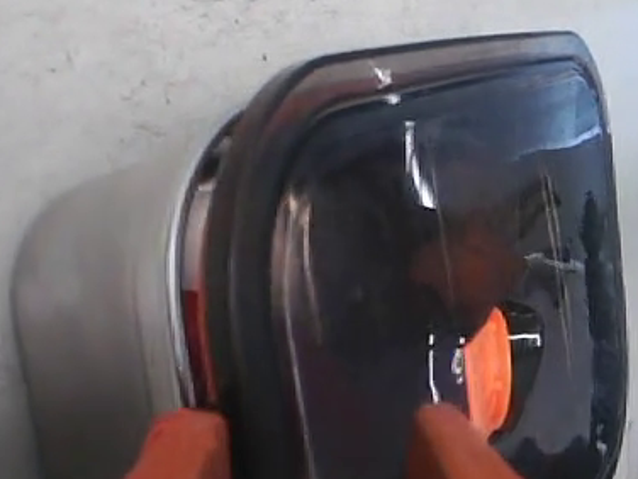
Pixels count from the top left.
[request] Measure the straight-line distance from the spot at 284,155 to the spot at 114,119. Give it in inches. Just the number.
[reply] 3.6
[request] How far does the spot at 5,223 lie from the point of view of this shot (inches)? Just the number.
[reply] 7.2
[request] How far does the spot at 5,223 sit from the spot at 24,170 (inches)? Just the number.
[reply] 0.5
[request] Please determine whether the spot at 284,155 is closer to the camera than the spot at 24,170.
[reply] yes
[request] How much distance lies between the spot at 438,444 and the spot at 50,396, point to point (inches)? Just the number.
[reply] 4.0
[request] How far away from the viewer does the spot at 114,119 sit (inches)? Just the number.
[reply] 8.3
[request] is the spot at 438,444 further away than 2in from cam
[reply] yes
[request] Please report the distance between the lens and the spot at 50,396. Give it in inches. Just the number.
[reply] 6.9
